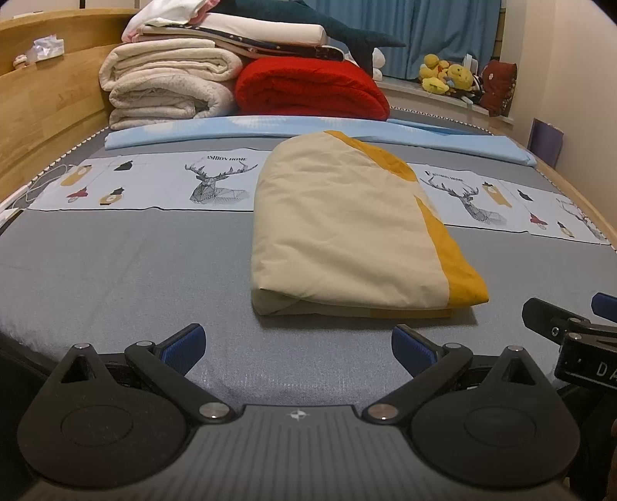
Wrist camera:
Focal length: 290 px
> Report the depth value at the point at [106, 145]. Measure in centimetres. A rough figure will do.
82
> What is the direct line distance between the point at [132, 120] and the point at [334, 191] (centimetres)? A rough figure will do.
104
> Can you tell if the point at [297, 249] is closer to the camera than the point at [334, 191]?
yes
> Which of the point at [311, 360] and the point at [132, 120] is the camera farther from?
point at [132, 120]
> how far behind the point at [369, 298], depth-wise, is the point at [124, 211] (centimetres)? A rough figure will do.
21
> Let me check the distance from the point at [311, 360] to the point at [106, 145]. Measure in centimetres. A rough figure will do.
102
